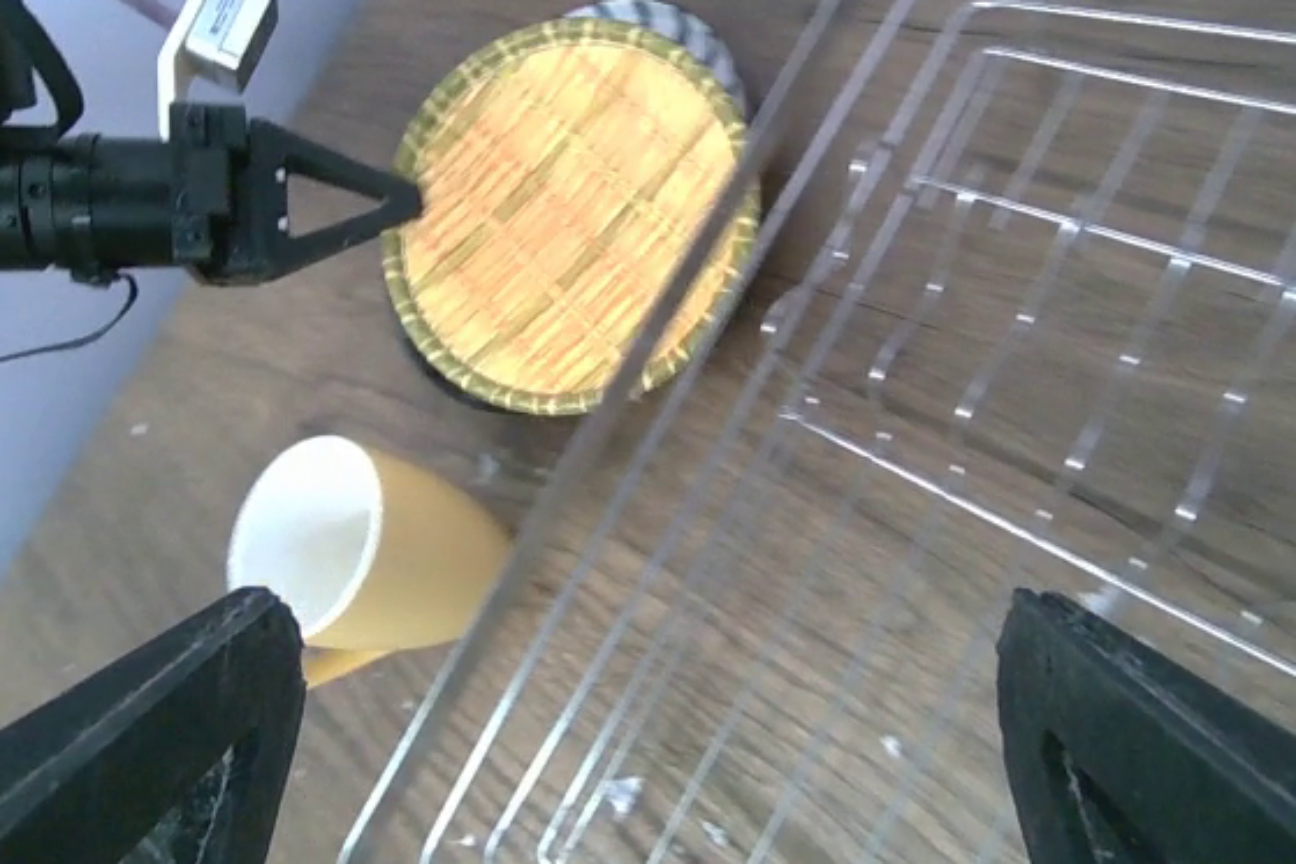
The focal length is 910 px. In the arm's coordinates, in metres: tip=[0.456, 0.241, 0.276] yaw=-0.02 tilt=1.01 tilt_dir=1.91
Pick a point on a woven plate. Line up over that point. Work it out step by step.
Woven plate: at (571, 156)
Going straight down, the gripper lands at: (1023, 741)
Offset right in the picture: about -0.149 m
Offset up in the picture: about 0.250 m
Picture right, in the arm's axes = (cos(yaw), sin(yaw)) = (cos(-0.02), sin(-0.02)) = (1.000, -0.020)
Picture up, in the arm's axes = (-sin(yaw), cos(yaw)) = (0.020, 1.000)
Move = offset right * picture right + offset up * picture up = -0.149 * (1.000, -0.020) + 0.250 * (0.020, 1.000) = (-0.144, 0.253) m
Goal = tip + move = (0.456, 0.241) + (-0.144, 0.253) = (0.312, 0.494) m
Length of the move = sqrt((-0.144)^2 + 0.253^2) = 0.291 m
Lined up before moving (within 0.02 m)? 0.291 >= 0.02, so no
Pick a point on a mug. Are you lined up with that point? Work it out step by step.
Mug: at (379, 552)
Going straight down, the gripper lands at: (1023, 741)
Offset right in the picture: about -0.201 m
Offset up in the picture: about 0.063 m
Picture right, in the arm's axes = (cos(yaw), sin(yaw)) = (cos(-0.02), sin(-0.02)) = (1.000, -0.020)
Picture up, in the arm's axes = (-sin(yaw), cos(yaw)) = (0.020, 1.000)
Move = offset right * picture right + offset up * picture up = -0.201 * (1.000, -0.020) + 0.063 * (0.020, 1.000) = (-0.200, 0.067) m
Goal = tip + move = (0.456, 0.241) + (-0.200, 0.067) = (0.256, 0.308) m
Length of the move = sqrt((-0.200)^2 + 0.067^2) = 0.211 m
Lined up (within 0.02 m)? 0.211 >= 0.02, so no
